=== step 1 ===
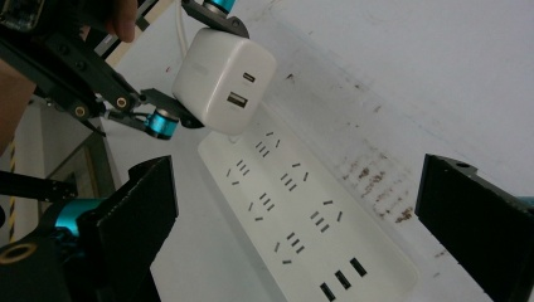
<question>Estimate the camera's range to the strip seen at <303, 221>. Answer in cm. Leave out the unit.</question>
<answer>21.4</answer>
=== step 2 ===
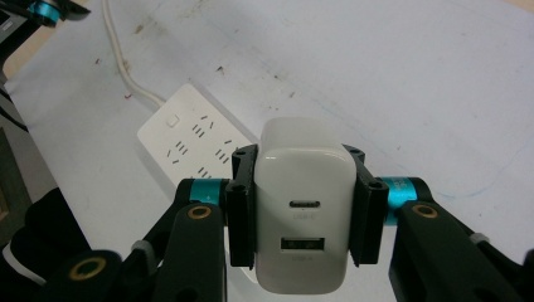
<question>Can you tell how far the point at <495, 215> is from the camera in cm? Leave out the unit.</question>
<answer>22.3</answer>
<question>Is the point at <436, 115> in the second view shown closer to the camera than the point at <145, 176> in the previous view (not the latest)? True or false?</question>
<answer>False.</answer>
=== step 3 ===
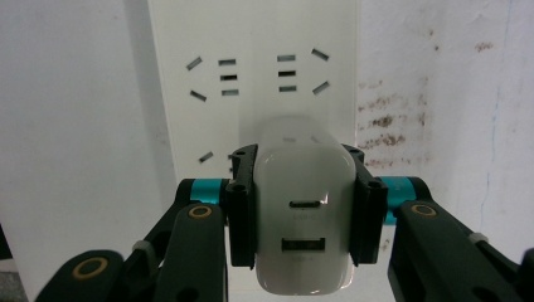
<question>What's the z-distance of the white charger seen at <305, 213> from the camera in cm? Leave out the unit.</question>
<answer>8.1</answer>
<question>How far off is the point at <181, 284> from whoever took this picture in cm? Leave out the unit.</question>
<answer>4.9</answer>
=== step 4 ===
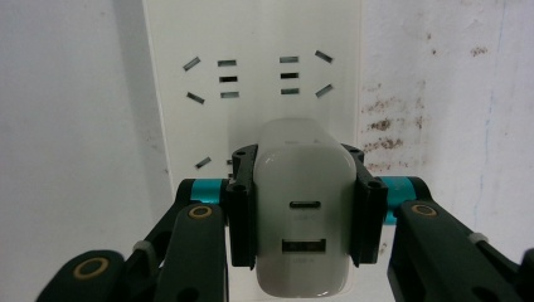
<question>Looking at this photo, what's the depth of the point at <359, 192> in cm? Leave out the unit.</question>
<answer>7.9</answer>
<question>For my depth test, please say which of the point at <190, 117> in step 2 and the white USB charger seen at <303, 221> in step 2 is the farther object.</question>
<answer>point at <190, 117> in step 2</answer>
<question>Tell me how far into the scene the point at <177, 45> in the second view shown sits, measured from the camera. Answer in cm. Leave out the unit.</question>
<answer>37.6</answer>
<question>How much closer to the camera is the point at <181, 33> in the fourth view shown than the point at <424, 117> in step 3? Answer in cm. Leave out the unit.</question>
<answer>3.9</answer>
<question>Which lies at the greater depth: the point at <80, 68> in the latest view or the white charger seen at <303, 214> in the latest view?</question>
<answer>point at <80, 68> in the latest view</answer>
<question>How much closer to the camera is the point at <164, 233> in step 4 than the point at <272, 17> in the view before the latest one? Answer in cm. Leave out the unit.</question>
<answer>4.1</answer>
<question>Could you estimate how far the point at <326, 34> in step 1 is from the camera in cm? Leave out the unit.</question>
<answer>29.9</answer>
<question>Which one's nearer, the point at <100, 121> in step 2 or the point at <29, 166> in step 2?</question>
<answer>point at <100, 121> in step 2</answer>
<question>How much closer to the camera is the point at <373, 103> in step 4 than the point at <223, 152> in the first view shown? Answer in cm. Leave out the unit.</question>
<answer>12.7</answer>
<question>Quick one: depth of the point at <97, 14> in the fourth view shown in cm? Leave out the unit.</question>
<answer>13.1</answer>
